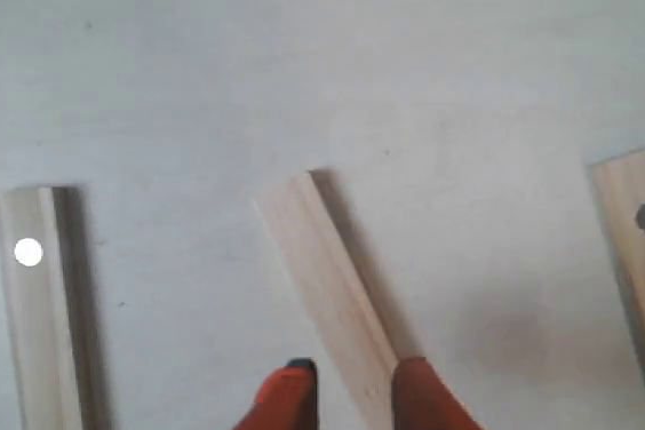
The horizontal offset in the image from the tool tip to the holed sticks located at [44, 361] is 3.4 inches left.
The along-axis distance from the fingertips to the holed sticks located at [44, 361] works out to 1.3 inches.
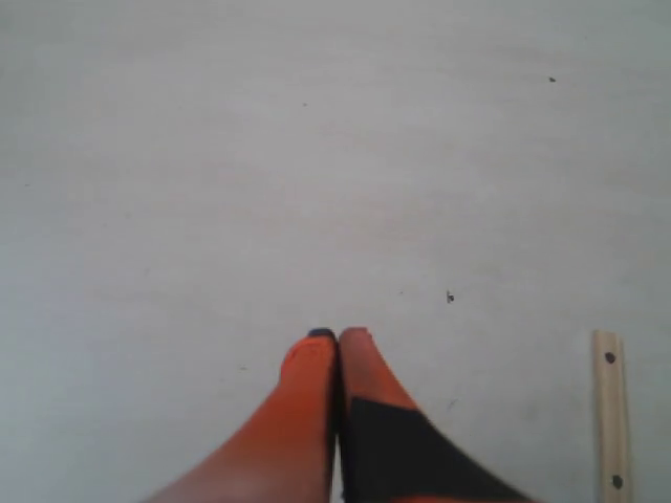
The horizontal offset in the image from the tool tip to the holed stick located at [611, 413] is 6.9 inches right.
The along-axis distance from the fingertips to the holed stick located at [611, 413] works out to 6.6 inches.
